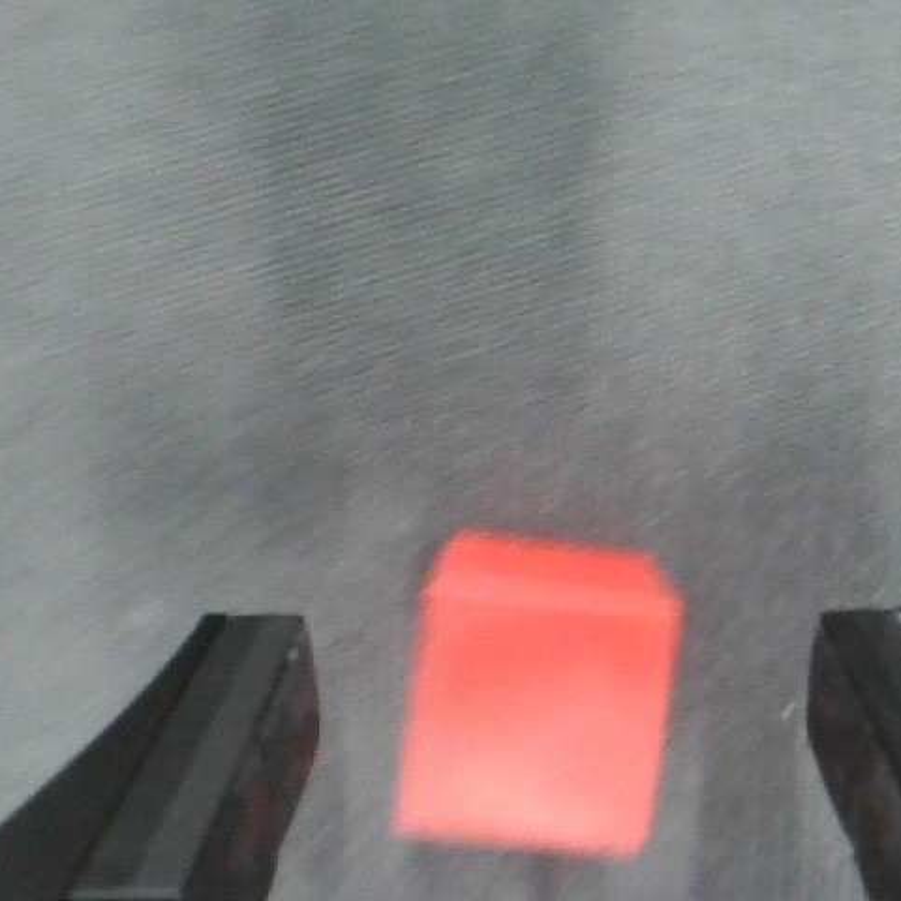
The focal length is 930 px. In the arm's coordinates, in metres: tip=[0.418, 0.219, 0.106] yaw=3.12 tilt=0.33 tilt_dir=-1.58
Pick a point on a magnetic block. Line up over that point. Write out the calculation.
Magnetic block: pixel (543, 674)
Where the gripper would land: (552, 628)
Gap right in the image ≈ -0.001 m
Gap up in the image ≈ -0.006 m
Image right, in the arm's axes = (cos(yaw), sin(yaw)) = (cos(3.12), sin(3.12)) = (-1.000, 0.022)
Image up, in the arm's axes = (-sin(yaw), cos(yaw)) = (-0.022, -1.000)
Move = gap right × image right + gap up × image up = -0.001 × (-1.000, 0.022) + (-0.006) × (-0.022, -1.000) = (0.001, 0.006) m
New position = tip + move = (0.418, 0.219) + (0.001, 0.006) = (0.419, 0.225) m
Distance to move = √(0.001² + 0.006²) = 0.006 m
Lined up already (within 0.02 m)? 0.006 < 0.02, so yes
